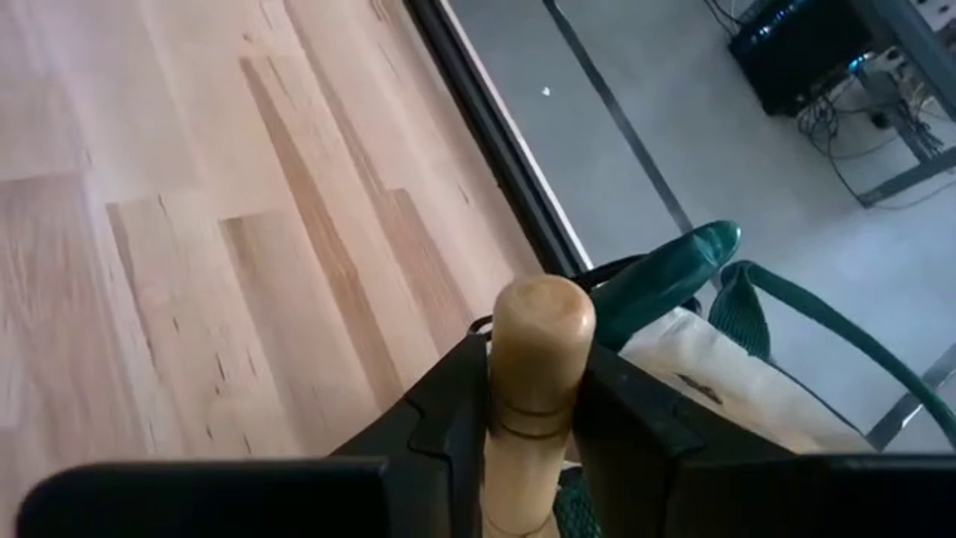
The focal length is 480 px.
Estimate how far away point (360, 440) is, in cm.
6.2
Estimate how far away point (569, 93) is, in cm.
181.6
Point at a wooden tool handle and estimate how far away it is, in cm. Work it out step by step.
Location: (542, 334)
Endpoints: (491, 403), (573, 409)
Apparent size = √((573 − 491)² + (409 − 403)²) = 82 px
Physical size ≈ 1.5 cm
Distance = focal length × physical size ÷ apparent size = 480 × 1.5 ÷ 82 = 8.8 cm
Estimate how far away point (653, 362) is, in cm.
18.9
